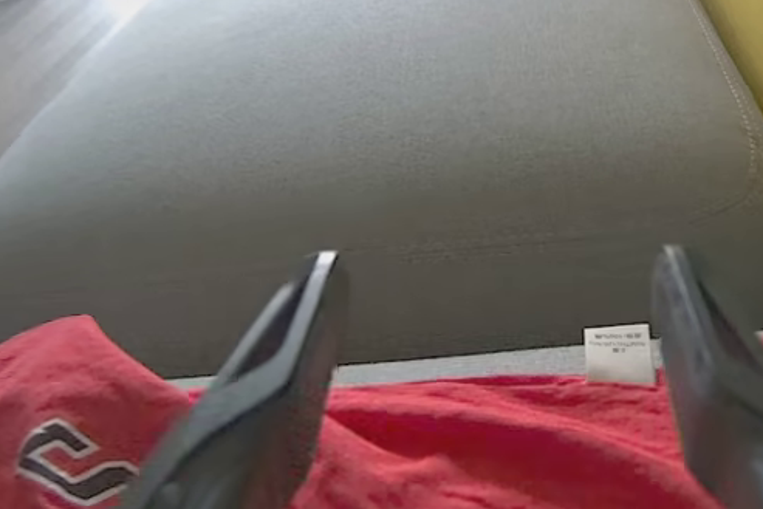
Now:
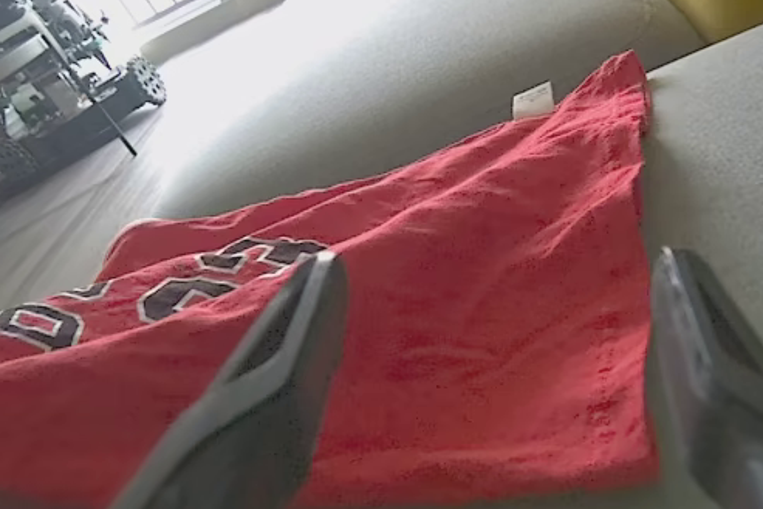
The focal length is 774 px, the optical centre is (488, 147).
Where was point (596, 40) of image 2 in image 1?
[674, 184]
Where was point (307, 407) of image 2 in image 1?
on the gripper
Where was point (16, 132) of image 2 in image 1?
out of view
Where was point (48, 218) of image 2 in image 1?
out of view
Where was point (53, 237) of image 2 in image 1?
out of view
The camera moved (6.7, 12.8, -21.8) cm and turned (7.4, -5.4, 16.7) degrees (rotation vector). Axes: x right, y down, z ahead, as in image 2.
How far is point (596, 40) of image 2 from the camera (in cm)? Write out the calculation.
Match in image 1: (674, 184)
Lens distortion: small
With the camera's turn undone = (674, 184) rotated by (-7.4, 5.4, -16.7) degrees = (772, 218)
Shift in y = 218 - 40 = 178 px
Pixels from centre = 218 - 147 = 71 px
Depth = (focal length * move down - pixels from centre * move ahead) / shift = (774 * 12.8 - 71 * (-21.8)) / 178 = (9907.2 - (-1547.8)) / 178 = 11455 / 178 = 64.4 cm
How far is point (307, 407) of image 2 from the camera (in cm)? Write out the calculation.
Match in image 1: it moves with the camera, so can't triangulate
Estimated depth: about 8.8 cm
